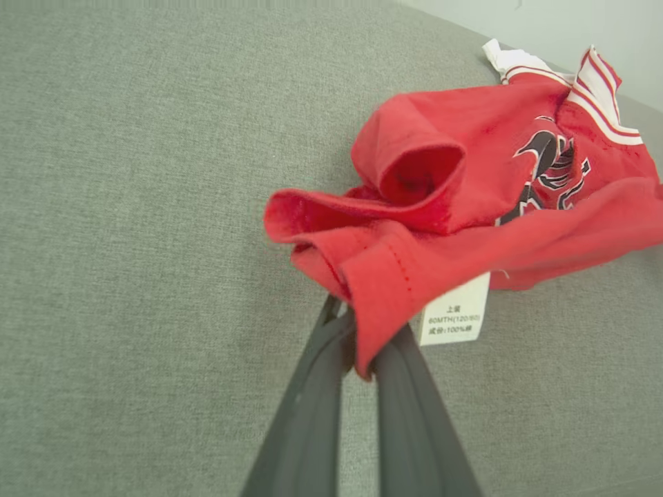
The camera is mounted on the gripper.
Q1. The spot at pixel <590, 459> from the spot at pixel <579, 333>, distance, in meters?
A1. 0.076 meters

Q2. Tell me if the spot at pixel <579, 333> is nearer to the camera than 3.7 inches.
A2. no

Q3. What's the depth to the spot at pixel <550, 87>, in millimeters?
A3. 264 millimeters

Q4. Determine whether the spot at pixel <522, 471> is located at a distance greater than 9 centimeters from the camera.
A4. yes

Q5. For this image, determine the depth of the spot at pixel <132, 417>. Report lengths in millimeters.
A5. 141 millimeters

